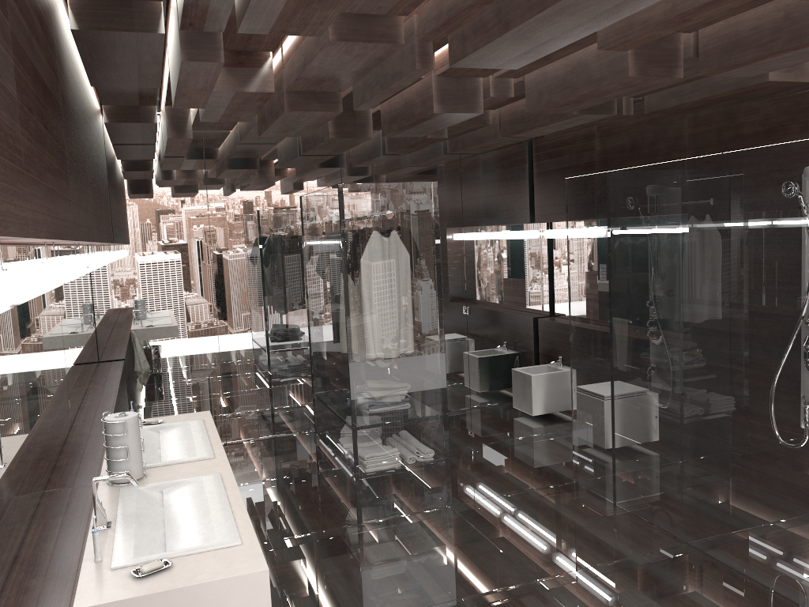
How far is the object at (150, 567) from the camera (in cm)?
192.6
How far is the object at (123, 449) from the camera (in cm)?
268.3
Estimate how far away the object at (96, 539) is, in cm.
200.2
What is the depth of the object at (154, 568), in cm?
192.7
